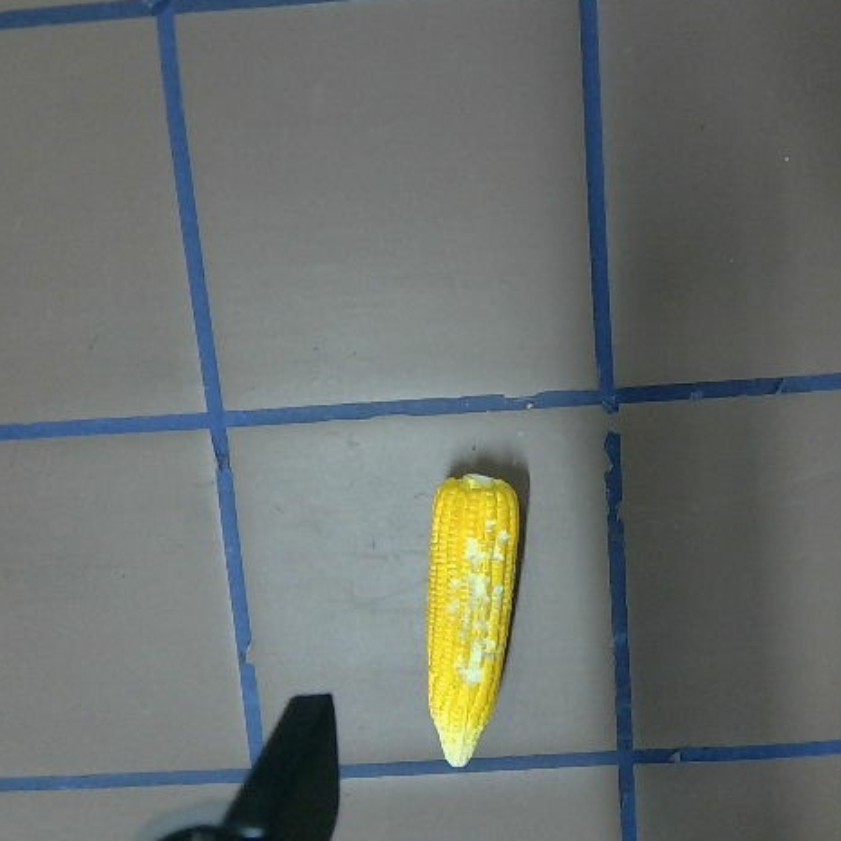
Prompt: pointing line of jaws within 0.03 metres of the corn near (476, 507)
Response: no

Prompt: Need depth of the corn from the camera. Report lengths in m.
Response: 0.476

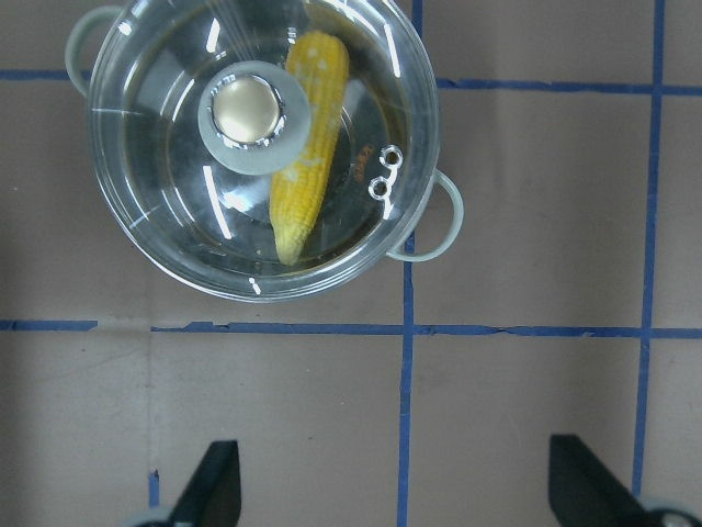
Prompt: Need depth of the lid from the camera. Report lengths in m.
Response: 0.292

